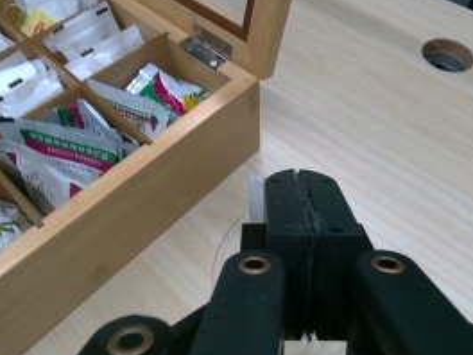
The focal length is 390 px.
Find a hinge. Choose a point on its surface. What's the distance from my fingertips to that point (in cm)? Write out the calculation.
Where the fingertips would meet: pixel (293, 197), depth ≈ 11.2 cm
Hinge: pixel (203, 45), depth ≈ 27.0 cm
Forward = object depth − fingertip depth = 27.0 − 11.2 = 15.8 cm
Right of the fingertips ≈ -5.0 cm
Down from the fingertips ≈ -9.6 cm
Straight-line distance = √(forward² + right² + down²) = √(15.8² + (-5.0)² + (-9.6)²) = 19.2 cm
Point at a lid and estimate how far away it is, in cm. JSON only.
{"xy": [246, 18], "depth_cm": 24.0}
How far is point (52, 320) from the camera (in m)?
0.23
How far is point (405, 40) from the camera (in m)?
0.39
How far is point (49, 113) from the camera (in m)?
0.23
